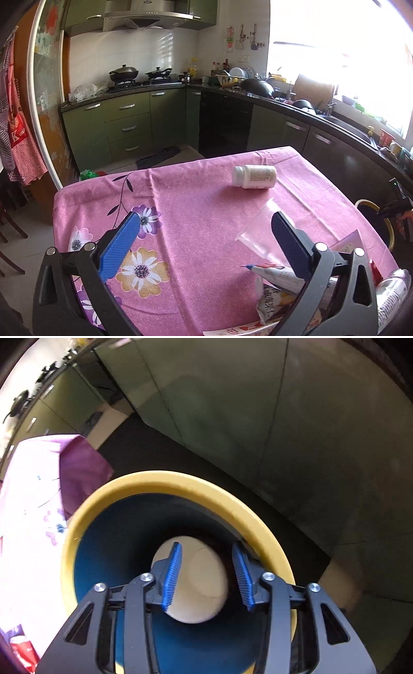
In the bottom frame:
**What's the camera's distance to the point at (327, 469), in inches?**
~8.9 inches

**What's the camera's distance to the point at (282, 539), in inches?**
~23.8 inches

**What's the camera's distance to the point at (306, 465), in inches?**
~10.6 inches

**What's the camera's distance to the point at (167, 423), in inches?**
~25.4 inches

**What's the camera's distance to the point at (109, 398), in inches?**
~32.5 inches

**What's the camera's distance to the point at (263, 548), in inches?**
~3.1 inches

